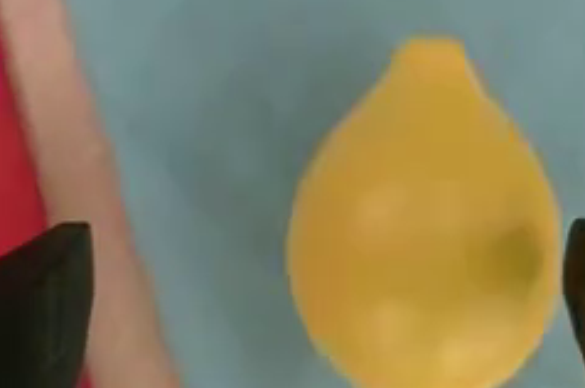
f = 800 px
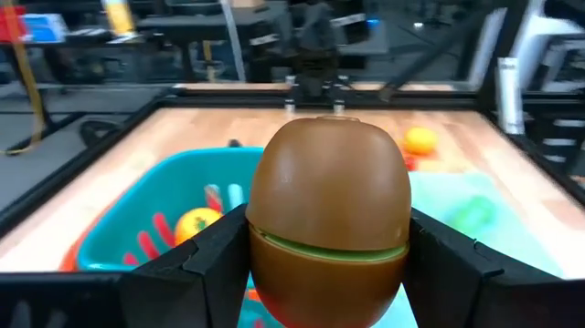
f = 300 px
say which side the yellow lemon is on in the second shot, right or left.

left

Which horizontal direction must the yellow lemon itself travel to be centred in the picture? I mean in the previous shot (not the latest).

left

